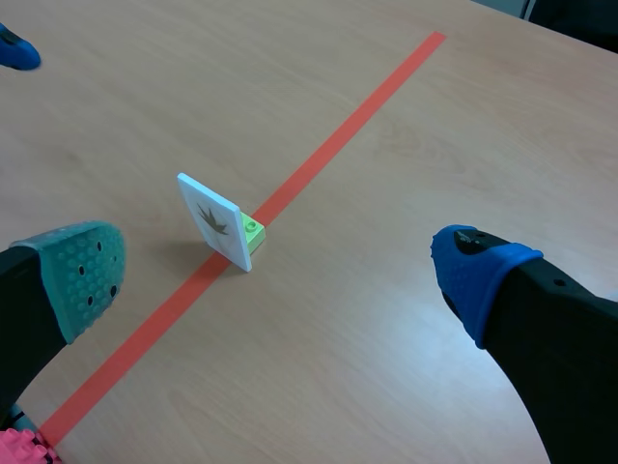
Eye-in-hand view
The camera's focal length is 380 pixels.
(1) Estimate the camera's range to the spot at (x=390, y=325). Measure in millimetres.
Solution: It's 317 mm away.
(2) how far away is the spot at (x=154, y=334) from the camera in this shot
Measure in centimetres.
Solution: Roughly 31.3 cm.
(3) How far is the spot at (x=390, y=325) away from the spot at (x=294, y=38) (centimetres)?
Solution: They're about 38.8 cm apart.
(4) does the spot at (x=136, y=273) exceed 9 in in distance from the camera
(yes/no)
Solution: yes
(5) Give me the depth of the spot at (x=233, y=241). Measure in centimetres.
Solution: Close to 30.3 cm.
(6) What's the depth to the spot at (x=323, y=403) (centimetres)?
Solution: I'd say 28.9 cm.
